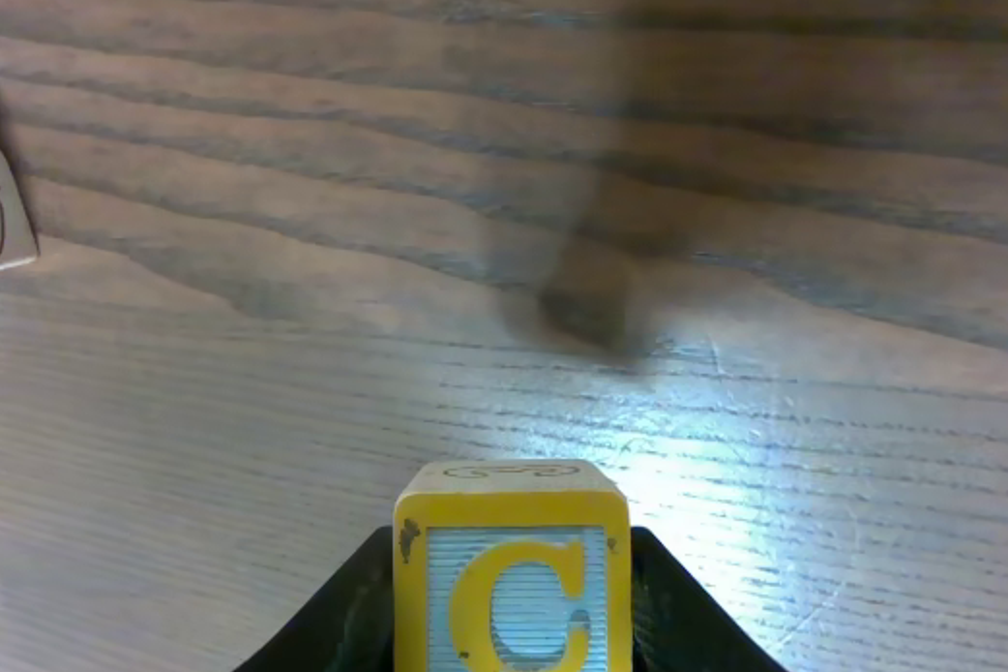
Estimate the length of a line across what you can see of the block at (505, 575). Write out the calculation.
Actual span ≈ 2.9 cm
Opposite edges: (393, 575), (629, 575)
Apparent span = 629 − 393 = 236 px
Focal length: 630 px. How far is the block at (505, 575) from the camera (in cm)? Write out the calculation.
Depth = focal length × actual span ÷ apparent span = 630 × 2.9 ÷ 236 = 7.7 cm
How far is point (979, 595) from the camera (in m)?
0.128
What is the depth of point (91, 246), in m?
0.162
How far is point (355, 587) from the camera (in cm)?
7.4
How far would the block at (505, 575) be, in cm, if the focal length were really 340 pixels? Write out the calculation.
Depth = focal length × actual span ÷ apparent span = 340 × 2.9 ÷ 236 = 4.2 cm
